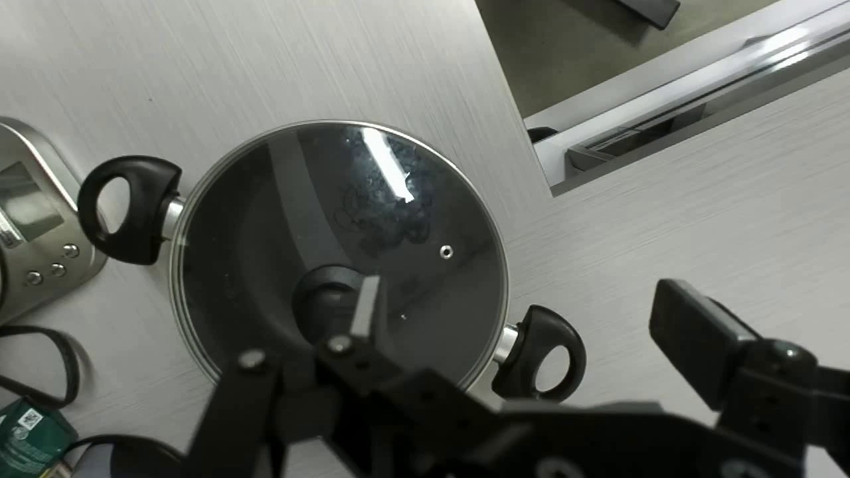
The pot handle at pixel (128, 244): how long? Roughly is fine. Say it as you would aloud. seventy-nine millimetres
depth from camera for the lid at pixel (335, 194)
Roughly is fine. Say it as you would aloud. three hundred thirty-nine millimetres
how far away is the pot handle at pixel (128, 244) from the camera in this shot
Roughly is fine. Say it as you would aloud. three hundred fifty-six millimetres
